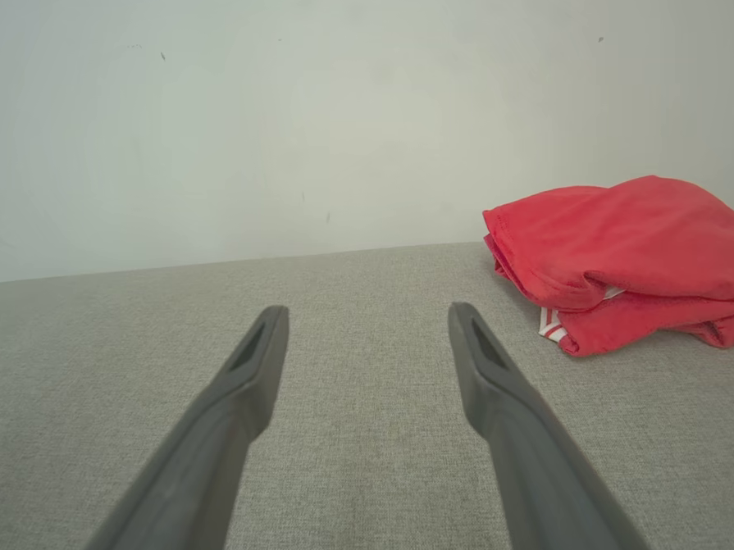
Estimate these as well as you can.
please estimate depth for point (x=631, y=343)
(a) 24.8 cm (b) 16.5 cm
(a) 24.8 cm
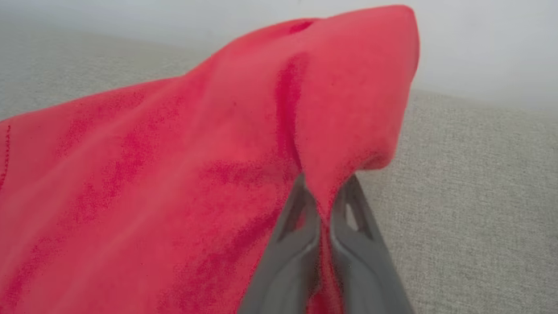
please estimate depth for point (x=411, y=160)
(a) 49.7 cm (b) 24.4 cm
(b) 24.4 cm
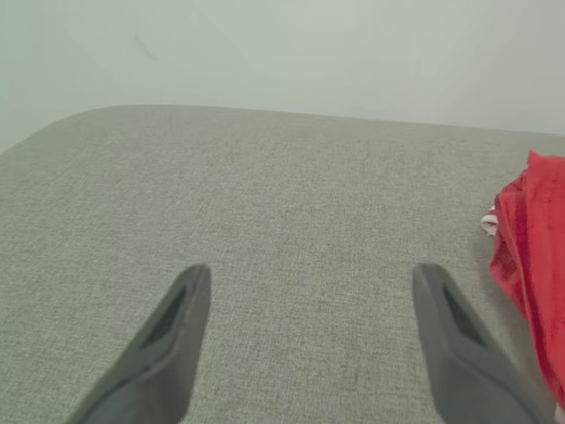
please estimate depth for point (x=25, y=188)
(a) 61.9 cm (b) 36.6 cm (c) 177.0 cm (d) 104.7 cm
(b) 36.6 cm
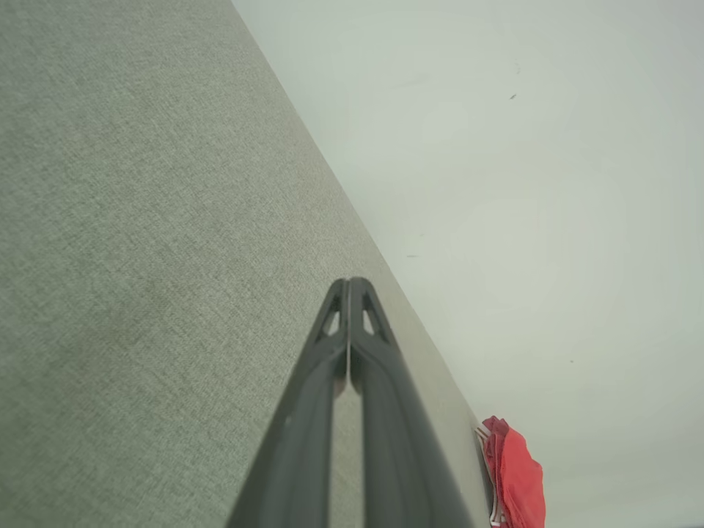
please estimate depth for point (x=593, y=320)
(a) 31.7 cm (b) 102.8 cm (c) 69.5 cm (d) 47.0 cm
(c) 69.5 cm
